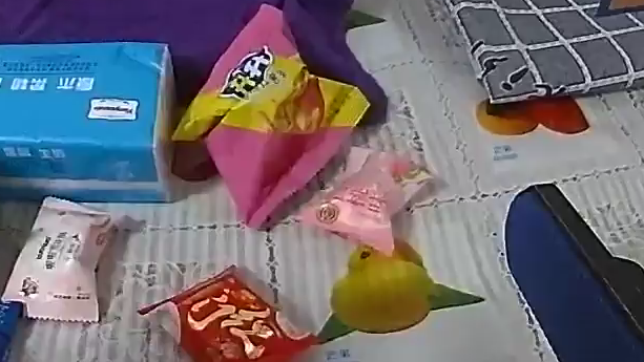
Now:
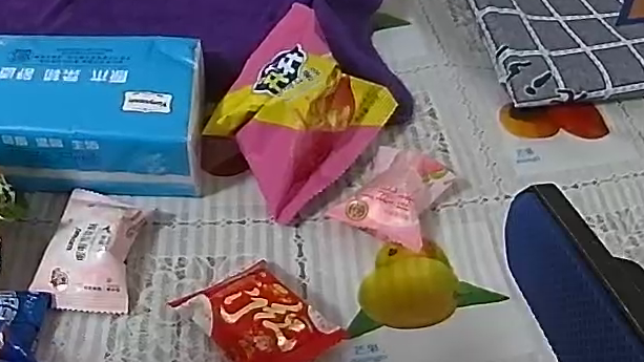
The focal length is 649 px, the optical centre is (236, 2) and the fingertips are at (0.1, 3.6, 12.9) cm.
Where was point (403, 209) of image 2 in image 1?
[375, 211]
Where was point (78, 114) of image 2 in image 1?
[44, 123]
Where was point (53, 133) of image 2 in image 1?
[20, 142]
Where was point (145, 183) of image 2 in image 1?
[114, 189]
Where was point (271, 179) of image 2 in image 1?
[240, 184]
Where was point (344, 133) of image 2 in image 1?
[314, 135]
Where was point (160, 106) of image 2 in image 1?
[126, 113]
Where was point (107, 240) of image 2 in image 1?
[76, 248]
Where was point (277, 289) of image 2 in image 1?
[245, 295]
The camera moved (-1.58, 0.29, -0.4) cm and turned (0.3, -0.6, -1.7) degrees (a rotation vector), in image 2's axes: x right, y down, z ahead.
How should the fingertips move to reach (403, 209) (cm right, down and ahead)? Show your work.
In image 1: (375, 211)
Lens distortion: too large to triangulate
Depth by eye ≈ 31.9 cm
Right of the camera ≈ 8.7 cm
Down from the camera ≈ 10.8 cm
From the fingertips = (right, down, depth) - fingertips = (8.7, 10.8, 31.9) - (0.1, 3.6, 12.9) = (8.6, 7.2, 19.0) cm
Between the fingers? no
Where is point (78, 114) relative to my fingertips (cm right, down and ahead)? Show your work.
In image 1: (44, 123)
Lens distortion: too large to triangulate
Depth by eye ≈ 33.8 cm
Right of the camera ≈ -8.5 cm
Down from the camera ≈ 6.1 cm
From the fingertips = (right, down, depth) - fingertips = (-8.5, 6.1, 33.8) - (0.1, 3.6, 12.9) = (-8.6, 2.5, 20.9) cm
Between the fingers? no
